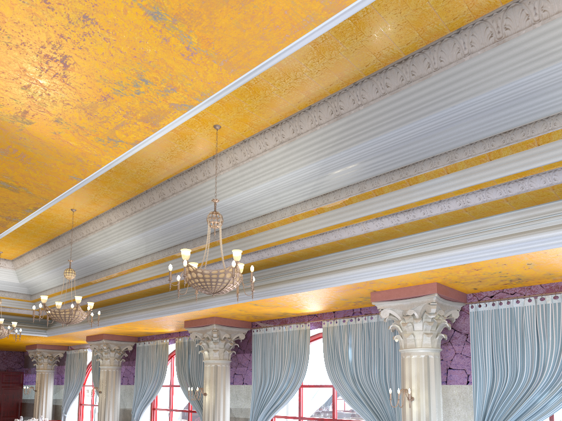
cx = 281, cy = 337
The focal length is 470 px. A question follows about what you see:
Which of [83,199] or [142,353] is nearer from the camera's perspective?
[83,199]

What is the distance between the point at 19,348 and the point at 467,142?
58.8 ft

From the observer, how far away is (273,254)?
7.18 metres

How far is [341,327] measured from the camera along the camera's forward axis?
866 centimetres

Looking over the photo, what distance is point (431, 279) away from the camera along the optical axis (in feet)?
20.6

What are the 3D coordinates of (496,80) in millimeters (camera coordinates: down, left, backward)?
(-2262, -1907, -4151)

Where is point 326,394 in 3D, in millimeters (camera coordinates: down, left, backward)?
(1173, -919, -9540)

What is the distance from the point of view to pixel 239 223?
7108 millimetres

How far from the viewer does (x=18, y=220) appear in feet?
13.5

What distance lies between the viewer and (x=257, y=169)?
20.0 ft

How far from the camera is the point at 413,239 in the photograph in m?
6.19

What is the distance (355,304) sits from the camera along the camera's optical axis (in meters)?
8.18

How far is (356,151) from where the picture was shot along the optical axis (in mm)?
5312

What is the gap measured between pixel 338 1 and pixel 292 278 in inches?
220

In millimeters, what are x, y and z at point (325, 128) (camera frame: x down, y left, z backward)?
(-2344, -503, -5287)

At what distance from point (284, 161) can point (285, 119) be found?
479 mm

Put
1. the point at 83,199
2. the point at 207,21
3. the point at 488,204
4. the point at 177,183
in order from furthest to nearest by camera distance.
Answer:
the point at 83,199 > the point at 177,183 > the point at 488,204 > the point at 207,21

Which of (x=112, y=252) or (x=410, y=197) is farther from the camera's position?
(x=112, y=252)

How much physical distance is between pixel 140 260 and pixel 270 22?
7.60 meters

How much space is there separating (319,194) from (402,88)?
5.63 feet

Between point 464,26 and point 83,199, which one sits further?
point 83,199

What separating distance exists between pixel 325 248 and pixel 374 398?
9.25 ft

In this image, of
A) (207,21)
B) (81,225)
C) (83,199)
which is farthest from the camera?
(81,225)
